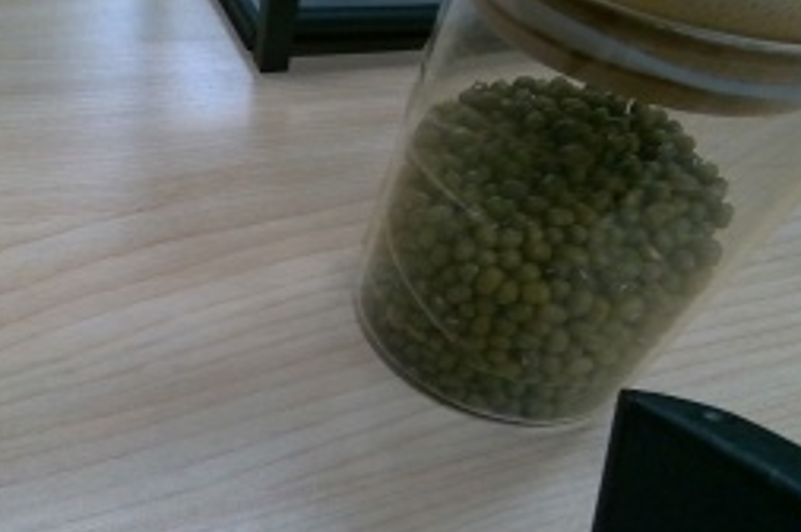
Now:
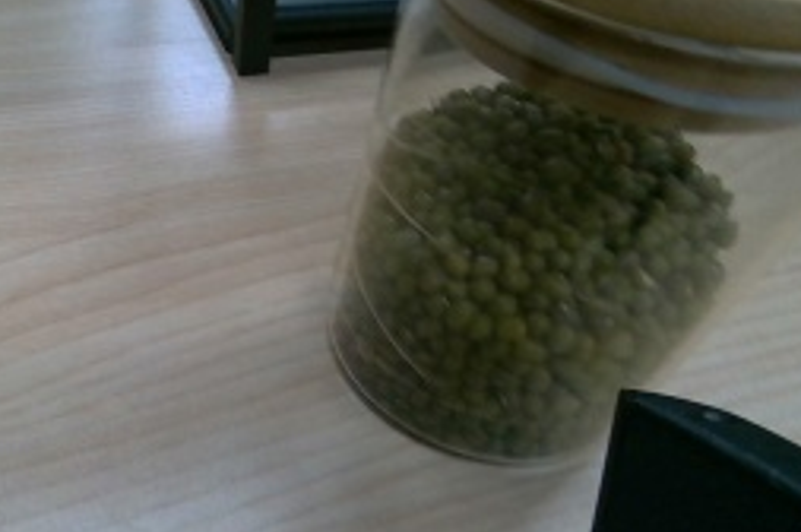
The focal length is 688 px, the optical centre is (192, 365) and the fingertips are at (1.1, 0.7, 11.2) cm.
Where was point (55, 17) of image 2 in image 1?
[81, 12]
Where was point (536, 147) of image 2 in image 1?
[554, 135]
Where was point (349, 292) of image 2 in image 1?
[381, 267]
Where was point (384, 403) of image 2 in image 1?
[411, 369]
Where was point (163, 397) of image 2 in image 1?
[206, 361]
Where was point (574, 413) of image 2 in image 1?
[587, 374]
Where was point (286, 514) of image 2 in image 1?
[322, 466]
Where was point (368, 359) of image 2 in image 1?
[398, 326]
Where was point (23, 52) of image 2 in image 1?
[52, 44]
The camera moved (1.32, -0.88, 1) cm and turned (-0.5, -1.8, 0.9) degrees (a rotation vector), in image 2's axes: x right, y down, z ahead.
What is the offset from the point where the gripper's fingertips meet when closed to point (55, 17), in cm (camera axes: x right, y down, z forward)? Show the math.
Same point in image 1: (81, 12)
Lens distortion: small
Without the rotation = (81, 12) rotated by (0.5, 1.8, -0.9) degrees = (97, 8)
Disparity in x = 97 - 55 = 42 px
Pixels from centre = 97 - 192 = -95 px
Depth = (focal length × move right - pixels from centre × move ahead) / disparity = (688 × 1.32 - (-95) × 1) / 42 = (908.16 - (-95)) / 42 = 1003.16 / 42 = 23.9 cm
Right of the camera ≈ -4.8 cm
Down from the camera ≈ -12.3 cm
From the fingertips = (right, down, depth) - fingertips = (-4.8, -12.3, 23.9) - (1.1, 0.7, 11.2) = (-5.9, -13.0, 12.7) cm
If I closed now, would that point be between the fingertips? no
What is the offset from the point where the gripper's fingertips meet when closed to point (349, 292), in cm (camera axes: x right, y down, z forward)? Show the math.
Same point in image 1: (381, 267)
Lens distortion: small
Without the rotation = (381, 267) rotated by (0.5, 1.8, -0.9) degrees = (403, 257)
Disparity in x = 403 - 349 = 54 px
Pixels from centre = 403 - 192 = 211 px
Depth = (focal length × move right - pixels from centre × move ahead) / disparity = (688 × 1.32 - 211 × 1) / 54 = (908.16 - 211) / 54 = 697.16 / 54 = 12.9 cm
Right of the camera = (x - centre x) × depth / focal length = (349 - 192) × 12.9 / 688 = 2.9 cm
Down from the camera = (y - centre y) × depth / focal length = (292 - 365) × 12.9 / 688 = -1.4 cm
From the fingertips = (right, down, depth) - fingertips = (2.9, -1.4, 12.9) - (1.1, 0.7, 11.2) = (1.8, -2.1, 1.7) cm
If I closed now, would that point be between the fingertips? no
